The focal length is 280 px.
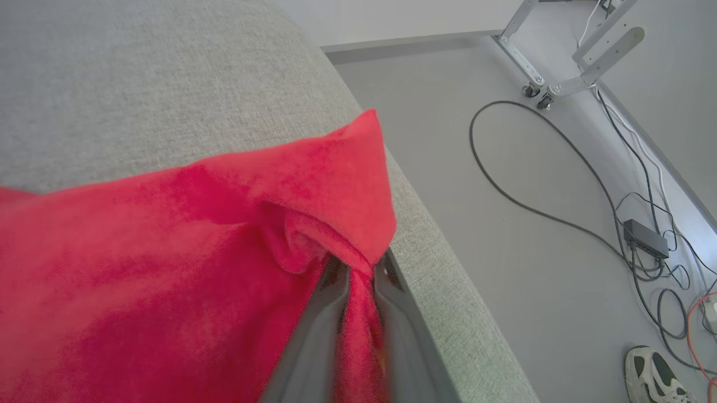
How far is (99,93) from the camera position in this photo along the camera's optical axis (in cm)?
17.1

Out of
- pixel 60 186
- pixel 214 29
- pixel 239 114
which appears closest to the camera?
pixel 60 186

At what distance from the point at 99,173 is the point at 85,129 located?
0.111ft

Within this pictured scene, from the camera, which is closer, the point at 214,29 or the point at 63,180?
the point at 63,180

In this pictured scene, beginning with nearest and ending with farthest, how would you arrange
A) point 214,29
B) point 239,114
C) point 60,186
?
1. point 60,186
2. point 239,114
3. point 214,29

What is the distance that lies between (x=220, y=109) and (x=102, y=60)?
93 millimetres

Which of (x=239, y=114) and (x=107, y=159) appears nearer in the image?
(x=107, y=159)

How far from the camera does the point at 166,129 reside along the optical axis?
171 mm

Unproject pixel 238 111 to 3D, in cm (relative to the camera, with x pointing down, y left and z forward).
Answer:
(-6.2, 8.3, 19.2)

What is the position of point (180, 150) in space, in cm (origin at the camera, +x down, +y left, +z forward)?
(-3.0, 10.8, 16.6)

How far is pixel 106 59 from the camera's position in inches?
7.39

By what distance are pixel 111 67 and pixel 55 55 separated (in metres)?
0.040

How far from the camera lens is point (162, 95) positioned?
0.183m

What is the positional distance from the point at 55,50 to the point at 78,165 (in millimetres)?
111

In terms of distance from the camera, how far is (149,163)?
158mm

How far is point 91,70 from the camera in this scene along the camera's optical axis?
0.179m

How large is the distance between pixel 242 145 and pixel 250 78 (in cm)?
6.6

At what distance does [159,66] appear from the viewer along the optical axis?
0.644ft

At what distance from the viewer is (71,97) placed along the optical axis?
16.4 cm

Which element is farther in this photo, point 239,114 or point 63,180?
point 239,114

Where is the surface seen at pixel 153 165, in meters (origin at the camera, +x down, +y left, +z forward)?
(-0.020, 0.119, 0.158)

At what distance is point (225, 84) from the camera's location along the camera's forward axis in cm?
20.2

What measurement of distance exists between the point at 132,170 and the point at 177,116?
1.80 inches
